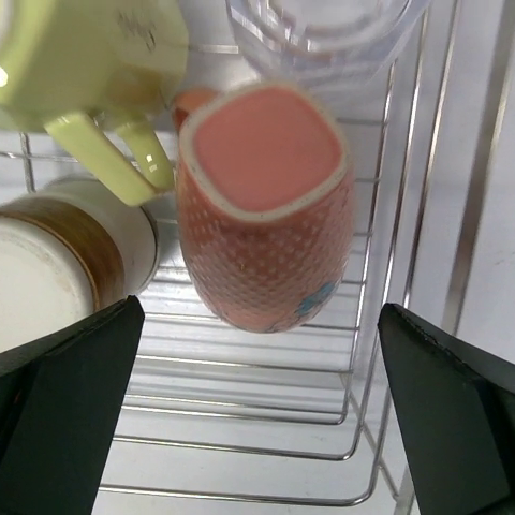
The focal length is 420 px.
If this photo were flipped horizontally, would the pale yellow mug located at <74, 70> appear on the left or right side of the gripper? right
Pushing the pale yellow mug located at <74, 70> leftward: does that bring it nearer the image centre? no
